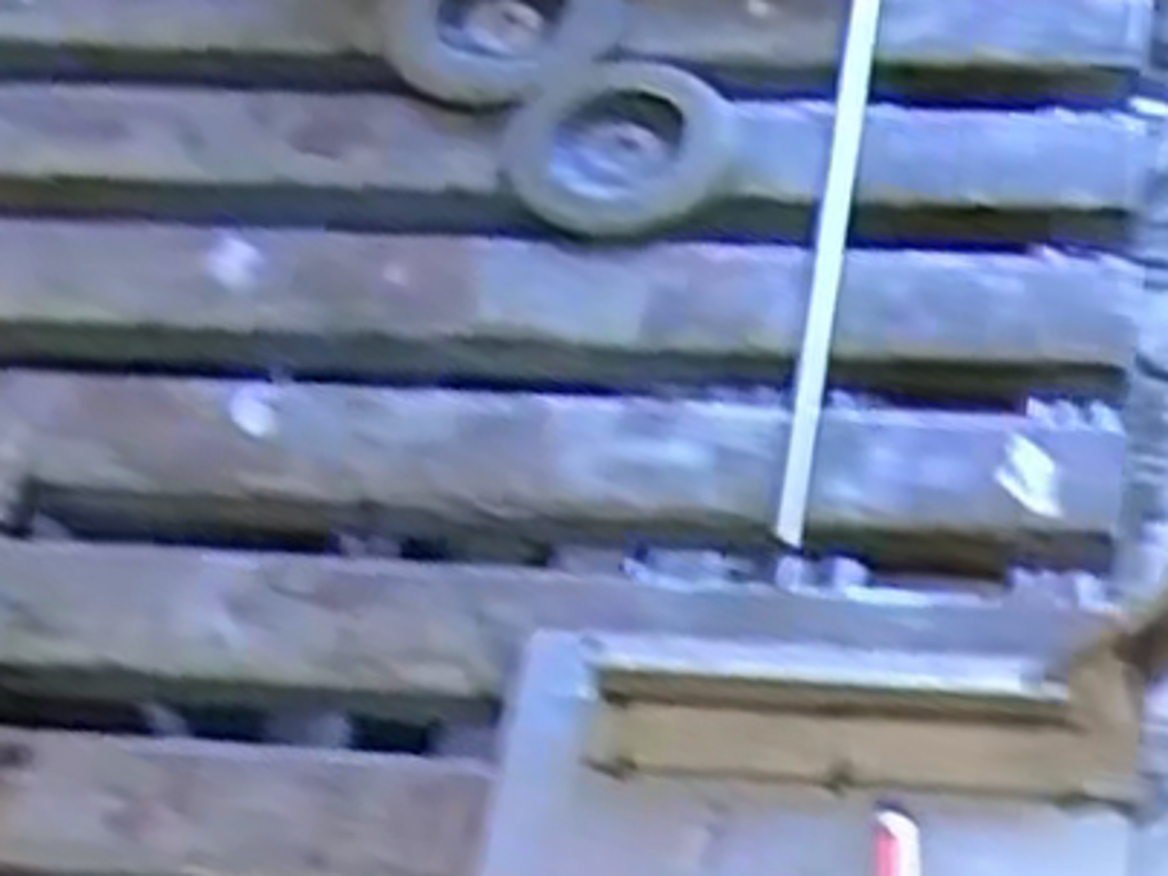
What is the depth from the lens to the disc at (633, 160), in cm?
80.0
